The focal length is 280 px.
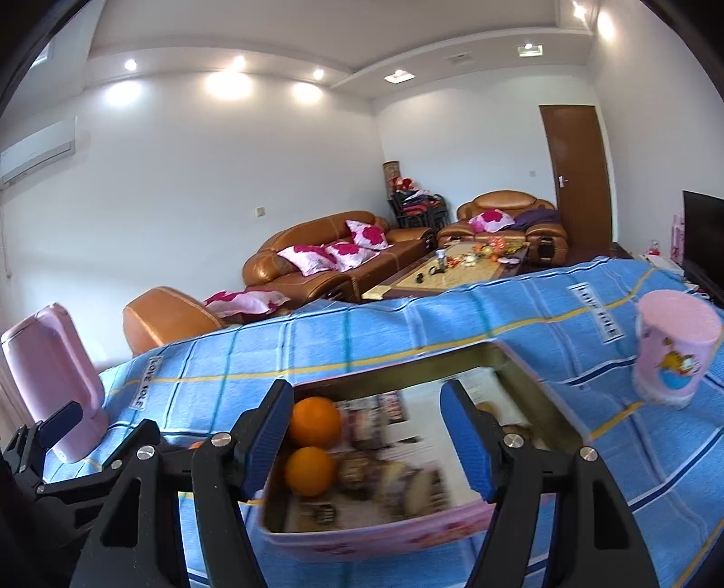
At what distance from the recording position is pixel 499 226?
2.804 m

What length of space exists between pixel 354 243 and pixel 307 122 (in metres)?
1.736

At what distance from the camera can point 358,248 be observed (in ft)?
8.538

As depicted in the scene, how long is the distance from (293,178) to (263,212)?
0.592 meters

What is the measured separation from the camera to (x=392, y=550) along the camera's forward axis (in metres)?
0.115

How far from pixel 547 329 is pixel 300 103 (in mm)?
3704

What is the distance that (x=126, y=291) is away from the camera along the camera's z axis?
5.054 feet

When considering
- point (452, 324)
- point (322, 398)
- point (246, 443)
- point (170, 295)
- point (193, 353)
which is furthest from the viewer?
point (170, 295)

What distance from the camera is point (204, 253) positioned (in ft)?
6.856

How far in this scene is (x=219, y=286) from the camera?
7.326ft

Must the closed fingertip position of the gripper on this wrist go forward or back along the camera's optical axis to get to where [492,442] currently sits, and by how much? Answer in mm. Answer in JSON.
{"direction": "back", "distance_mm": 59}

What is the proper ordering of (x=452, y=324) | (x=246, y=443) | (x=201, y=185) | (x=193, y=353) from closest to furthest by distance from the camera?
(x=246, y=443)
(x=452, y=324)
(x=193, y=353)
(x=201, y=185)

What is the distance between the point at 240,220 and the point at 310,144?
1400 mm

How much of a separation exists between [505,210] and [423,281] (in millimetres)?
2367

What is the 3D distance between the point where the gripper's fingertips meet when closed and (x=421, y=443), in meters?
0.112

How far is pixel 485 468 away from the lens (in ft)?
0.205

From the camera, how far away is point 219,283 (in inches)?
87.86

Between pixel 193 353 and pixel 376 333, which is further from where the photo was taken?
pixel 193 353

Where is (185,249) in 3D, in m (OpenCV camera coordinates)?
(-1.506, -0.522, 1.945)

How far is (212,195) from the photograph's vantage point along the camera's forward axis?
6.806 feet

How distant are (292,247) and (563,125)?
3890mm

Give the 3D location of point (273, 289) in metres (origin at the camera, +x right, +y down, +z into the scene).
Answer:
(-0.682, -0.163, 2.006)

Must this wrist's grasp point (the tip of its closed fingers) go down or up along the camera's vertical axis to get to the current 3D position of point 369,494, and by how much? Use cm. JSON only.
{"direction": "down", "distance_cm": 9.0}

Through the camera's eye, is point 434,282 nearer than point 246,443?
No

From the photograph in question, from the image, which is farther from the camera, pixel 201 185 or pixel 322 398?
pixel 201 185

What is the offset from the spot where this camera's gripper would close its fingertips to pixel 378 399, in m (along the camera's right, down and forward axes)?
(0.012, 0.047, 0.126)

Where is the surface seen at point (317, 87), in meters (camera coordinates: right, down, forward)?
(-0.650, -3.066, 2.839)
